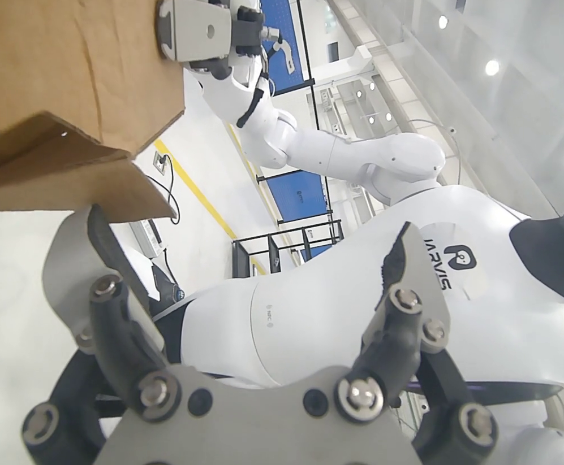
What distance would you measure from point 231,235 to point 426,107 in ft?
14.111

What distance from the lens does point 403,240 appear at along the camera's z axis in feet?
0.362

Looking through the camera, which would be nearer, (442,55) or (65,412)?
(65,412)

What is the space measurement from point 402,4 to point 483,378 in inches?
246.36

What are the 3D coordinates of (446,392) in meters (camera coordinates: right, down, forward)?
(0.041, 0.040, 0.070)

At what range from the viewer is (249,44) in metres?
0.134

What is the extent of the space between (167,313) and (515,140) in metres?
4.697

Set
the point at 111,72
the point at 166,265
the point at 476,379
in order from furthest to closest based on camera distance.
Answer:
1. the point at 166,265
2. the point at 476,379
3. the point at 111,72

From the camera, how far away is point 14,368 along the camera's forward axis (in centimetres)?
23.8

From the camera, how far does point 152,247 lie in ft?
4.396

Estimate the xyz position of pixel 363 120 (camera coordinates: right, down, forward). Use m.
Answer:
(1.638, -2.255, 5.368)

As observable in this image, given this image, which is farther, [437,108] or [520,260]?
[437,108]

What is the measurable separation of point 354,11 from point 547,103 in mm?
3955

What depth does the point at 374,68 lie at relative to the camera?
5258 mm

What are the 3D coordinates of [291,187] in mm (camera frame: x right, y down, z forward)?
(142, -720, 4306)

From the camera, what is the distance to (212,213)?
2.373 m

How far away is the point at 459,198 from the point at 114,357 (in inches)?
17.88

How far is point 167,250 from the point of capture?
1590 mm

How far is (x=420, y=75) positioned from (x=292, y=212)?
337.2cm

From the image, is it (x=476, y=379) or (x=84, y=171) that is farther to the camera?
(x=476, y=379)

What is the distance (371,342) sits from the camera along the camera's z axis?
0.076 m

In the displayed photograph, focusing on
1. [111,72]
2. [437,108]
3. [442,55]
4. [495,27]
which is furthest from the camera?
[437,108]

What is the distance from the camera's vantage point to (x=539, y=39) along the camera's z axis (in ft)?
9.168
